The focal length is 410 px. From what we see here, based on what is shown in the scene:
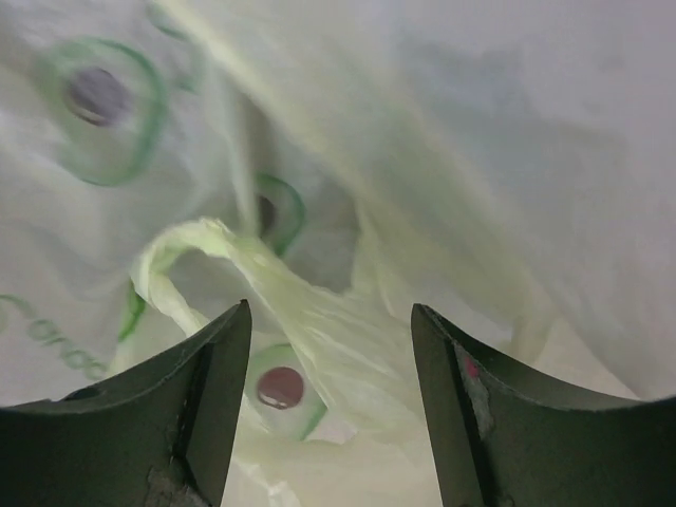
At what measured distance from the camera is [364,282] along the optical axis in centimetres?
24.2

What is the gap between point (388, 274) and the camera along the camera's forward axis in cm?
24.1

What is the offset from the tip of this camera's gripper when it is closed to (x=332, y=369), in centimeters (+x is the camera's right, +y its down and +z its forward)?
(0.0, 4.4, 8.3)

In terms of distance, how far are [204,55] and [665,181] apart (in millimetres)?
265

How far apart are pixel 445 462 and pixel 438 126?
6.09 inches

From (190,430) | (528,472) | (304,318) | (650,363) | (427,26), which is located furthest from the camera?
(650,363)

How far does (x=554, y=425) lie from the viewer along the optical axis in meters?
0.054

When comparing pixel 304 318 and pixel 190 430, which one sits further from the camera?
pixel 304 318

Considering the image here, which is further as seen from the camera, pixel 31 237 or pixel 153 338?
pixel 153 338

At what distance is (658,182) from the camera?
0.244 m

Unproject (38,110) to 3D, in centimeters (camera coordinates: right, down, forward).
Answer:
(-12.0, -5.8, 16.5)

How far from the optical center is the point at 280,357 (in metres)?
0.243

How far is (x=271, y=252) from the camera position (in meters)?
0.227

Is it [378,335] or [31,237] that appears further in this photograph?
[378,335]

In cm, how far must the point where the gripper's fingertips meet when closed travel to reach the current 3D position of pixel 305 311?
8.5

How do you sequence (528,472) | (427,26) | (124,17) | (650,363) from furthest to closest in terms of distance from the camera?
1. (650,363)
2. (427,26)
3. (124,17)
4. (528,472)

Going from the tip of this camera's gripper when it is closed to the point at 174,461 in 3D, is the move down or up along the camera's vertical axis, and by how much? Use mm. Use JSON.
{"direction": "down", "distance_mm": 19}

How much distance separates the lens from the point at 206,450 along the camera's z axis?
98mm

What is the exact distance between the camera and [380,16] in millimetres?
171

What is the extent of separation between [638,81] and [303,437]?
0.259 metres

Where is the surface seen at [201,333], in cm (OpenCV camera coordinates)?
(-3.7, 2.2, 11.4)

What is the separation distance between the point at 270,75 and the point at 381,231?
0.101 meters

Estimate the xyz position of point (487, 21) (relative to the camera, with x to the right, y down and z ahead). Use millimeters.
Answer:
(66, -102, 180)

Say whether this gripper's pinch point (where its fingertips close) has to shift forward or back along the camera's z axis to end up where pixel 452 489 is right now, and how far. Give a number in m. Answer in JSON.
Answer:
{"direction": "back", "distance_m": 0.048}

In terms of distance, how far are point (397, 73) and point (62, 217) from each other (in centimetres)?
16.8

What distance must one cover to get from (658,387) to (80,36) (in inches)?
15.21

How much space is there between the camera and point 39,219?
0.188m
